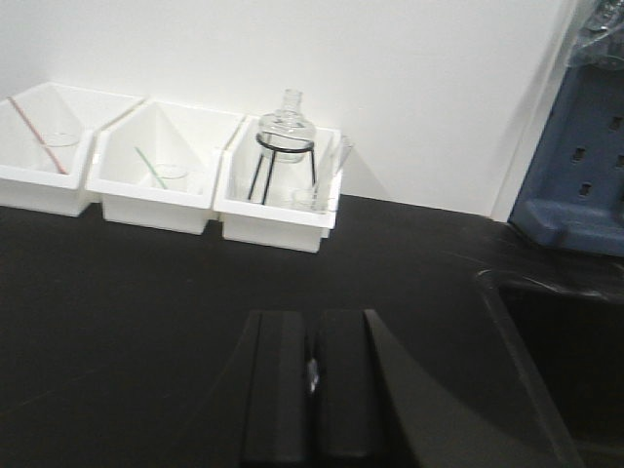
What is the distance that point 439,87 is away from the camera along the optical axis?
29.44 inches

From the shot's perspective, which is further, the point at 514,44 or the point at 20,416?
the point at 514,44

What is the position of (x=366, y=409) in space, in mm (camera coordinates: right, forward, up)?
(10, 85, -33)

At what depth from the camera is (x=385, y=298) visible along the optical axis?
585mm

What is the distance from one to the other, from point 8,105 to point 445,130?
63.9 centimetres

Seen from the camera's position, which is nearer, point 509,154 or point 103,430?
point 103,430

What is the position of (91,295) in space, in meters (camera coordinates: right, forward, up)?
(-0.232, 0.508, -0.081)

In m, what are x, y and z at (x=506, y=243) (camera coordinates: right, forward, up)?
(0.309, 0.765, -0.039)

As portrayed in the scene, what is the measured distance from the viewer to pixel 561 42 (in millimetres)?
710

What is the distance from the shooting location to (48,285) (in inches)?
20.14

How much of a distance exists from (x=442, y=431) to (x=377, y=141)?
747 millimetres

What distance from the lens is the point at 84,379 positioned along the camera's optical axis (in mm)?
412

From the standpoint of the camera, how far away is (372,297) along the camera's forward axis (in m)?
0.582

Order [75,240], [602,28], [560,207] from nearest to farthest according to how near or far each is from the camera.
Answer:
[75,240], [602,28], [560,207]

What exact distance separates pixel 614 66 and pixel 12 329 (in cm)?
78.5

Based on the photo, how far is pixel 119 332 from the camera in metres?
0.467

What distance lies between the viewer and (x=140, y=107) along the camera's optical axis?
729mm

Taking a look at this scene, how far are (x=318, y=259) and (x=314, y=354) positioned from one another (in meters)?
0.541

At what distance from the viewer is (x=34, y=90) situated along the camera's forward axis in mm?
720

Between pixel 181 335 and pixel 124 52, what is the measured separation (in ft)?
1.591

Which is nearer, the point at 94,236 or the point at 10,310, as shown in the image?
the point at 10,310

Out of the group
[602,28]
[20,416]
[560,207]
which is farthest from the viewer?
[560,207]

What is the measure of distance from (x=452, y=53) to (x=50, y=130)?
0.617 meters
